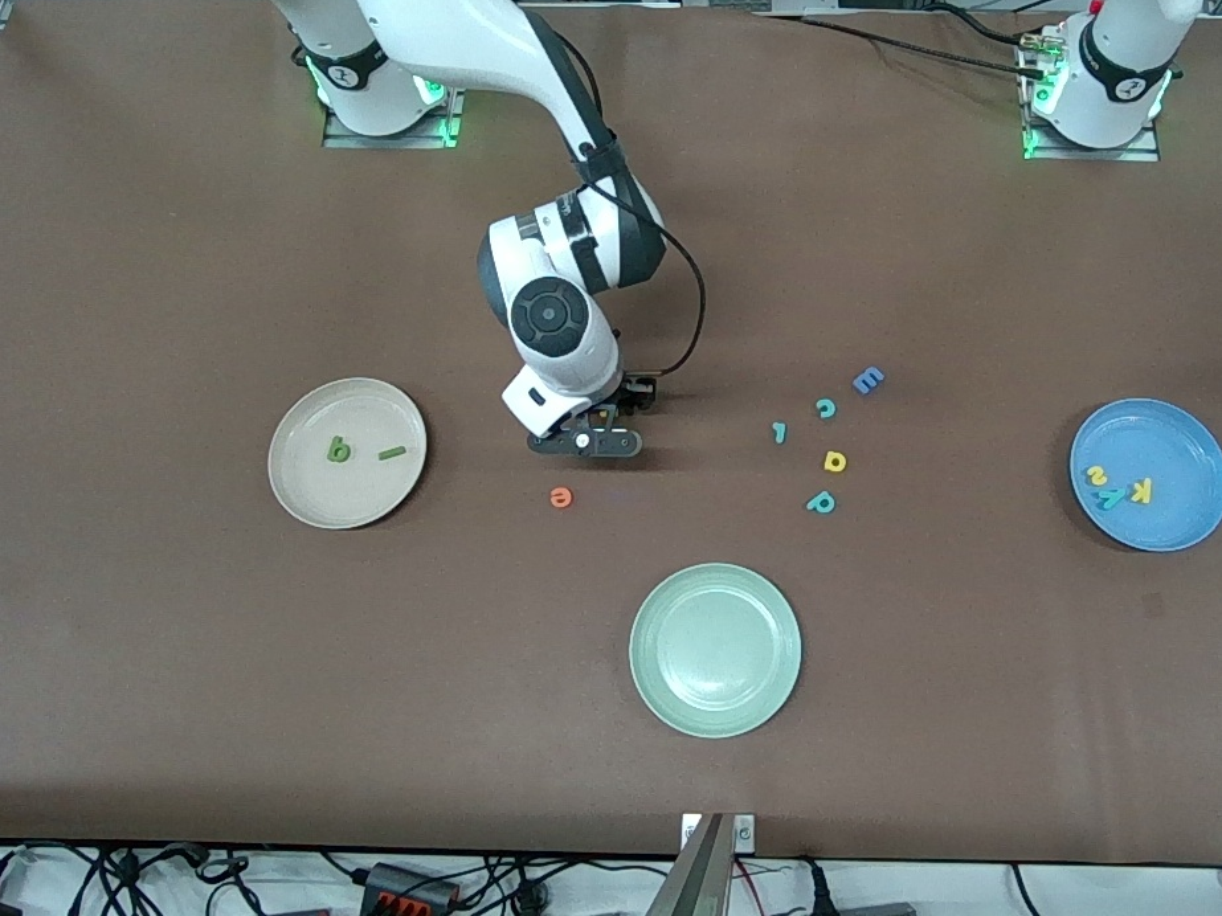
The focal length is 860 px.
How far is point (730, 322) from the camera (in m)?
1.174
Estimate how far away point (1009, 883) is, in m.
0.953
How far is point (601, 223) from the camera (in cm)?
81.3
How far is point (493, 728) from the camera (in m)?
1.000
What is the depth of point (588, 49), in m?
1.320
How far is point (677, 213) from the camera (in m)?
1.226
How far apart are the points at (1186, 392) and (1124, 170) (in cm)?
34.6
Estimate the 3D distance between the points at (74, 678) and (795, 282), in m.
1.009
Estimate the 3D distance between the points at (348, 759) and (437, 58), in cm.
76.1
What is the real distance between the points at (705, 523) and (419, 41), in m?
0.616
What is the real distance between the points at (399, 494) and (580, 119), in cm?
55.0
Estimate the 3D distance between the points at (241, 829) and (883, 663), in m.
0.749
